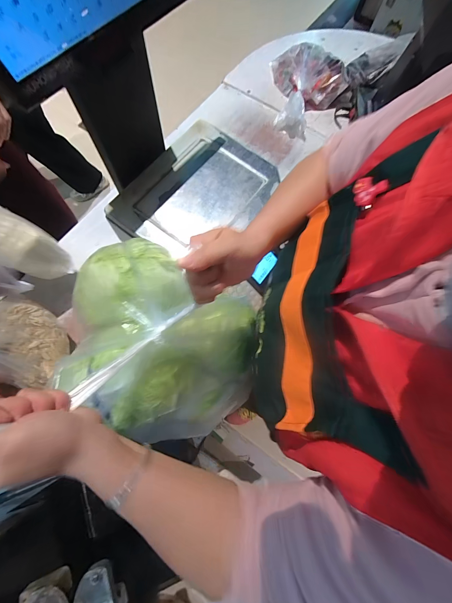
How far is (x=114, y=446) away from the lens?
0.782ft

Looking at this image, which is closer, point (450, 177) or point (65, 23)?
point (450, 177)

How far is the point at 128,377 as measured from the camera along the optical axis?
12.96 inches

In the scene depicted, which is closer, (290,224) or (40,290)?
(290,224)

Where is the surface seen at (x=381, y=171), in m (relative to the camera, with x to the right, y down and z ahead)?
(0.138, -0.116, 0.225)

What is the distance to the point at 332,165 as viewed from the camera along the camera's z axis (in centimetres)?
31.6

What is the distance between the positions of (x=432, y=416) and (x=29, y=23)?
21.14 inches

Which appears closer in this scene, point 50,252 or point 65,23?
point 65,23

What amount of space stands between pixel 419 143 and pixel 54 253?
642mm

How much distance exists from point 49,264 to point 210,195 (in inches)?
15.51

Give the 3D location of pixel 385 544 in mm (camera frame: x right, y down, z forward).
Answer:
(95, 144, 152)

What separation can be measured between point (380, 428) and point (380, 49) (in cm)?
112.7

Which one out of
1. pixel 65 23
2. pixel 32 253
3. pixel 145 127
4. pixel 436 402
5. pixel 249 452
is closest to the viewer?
pixel 436 402

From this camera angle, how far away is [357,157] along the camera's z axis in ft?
0.893

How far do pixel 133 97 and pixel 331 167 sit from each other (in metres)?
0.460

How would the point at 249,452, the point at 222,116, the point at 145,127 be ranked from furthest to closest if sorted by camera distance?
the point at 249,452
the point at 222,116
the point at 145,127

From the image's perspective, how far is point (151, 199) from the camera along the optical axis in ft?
1.844

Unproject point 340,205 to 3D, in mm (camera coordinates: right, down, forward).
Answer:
(119, -101, 264)

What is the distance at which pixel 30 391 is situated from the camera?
23.7cm

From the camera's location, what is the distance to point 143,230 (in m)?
0.543

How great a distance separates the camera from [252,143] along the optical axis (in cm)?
80.8

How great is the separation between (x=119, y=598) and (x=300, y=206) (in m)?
0.465

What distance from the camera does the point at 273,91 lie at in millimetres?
849
